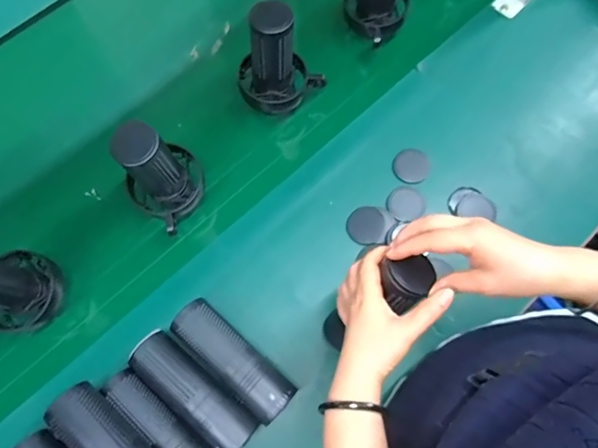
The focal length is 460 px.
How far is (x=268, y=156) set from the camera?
74.9 cm

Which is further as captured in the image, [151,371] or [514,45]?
[514,45]

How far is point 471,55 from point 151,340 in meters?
0.619

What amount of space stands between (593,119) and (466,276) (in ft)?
1.422

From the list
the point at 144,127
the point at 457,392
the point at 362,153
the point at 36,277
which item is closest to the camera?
the point at 457,392

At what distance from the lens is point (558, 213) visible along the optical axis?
0.629m

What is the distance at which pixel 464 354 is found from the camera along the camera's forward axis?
40.4 cm

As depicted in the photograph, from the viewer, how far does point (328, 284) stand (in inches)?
23.75

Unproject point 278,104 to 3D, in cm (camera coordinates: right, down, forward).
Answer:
(-2.8, -16.8, 64.5)

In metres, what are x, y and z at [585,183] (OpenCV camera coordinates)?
(0.401, -0.057, 0.643)

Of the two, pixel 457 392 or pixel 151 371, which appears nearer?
pixel 457 392

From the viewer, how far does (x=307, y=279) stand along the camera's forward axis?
1.994 ft

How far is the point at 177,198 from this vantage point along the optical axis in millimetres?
606

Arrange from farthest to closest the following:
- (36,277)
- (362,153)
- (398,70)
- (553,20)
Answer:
(398,70)
(553,20)
(362,153)
(36,277)

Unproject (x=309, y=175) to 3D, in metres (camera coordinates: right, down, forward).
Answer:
(0.014, -0.067, 0.637)

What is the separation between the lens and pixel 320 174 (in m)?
0.637

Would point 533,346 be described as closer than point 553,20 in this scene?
Yes

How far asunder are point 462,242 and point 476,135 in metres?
0.324

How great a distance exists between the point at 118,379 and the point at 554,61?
2.473 feet

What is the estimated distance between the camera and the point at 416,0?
0.845 meters

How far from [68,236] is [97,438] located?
0.517 meters

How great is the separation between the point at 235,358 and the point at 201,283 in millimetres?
114

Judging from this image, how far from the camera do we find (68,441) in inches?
18.46
